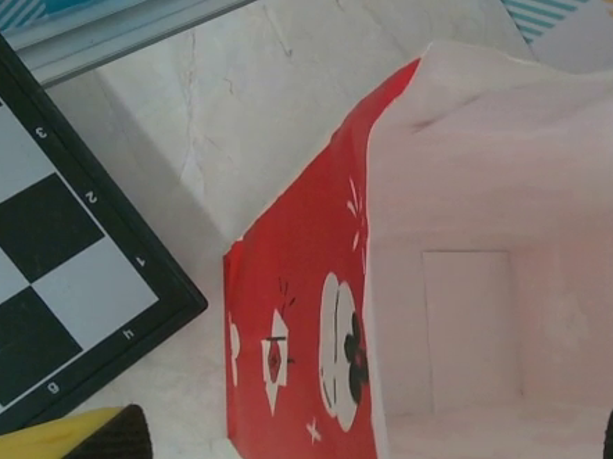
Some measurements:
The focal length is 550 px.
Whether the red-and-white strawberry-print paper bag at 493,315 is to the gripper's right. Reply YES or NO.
YES

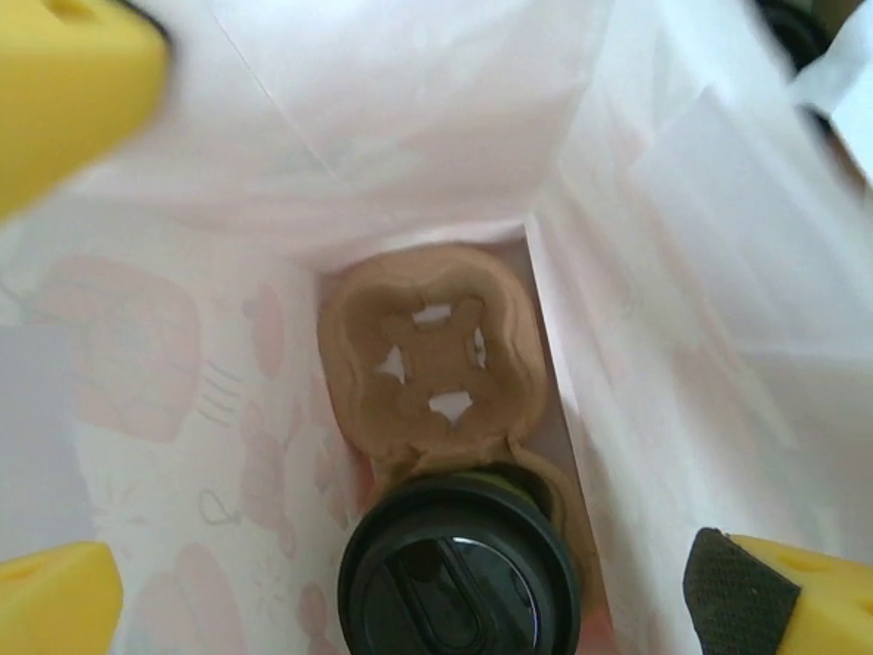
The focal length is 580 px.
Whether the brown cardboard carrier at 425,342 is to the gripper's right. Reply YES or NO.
YES

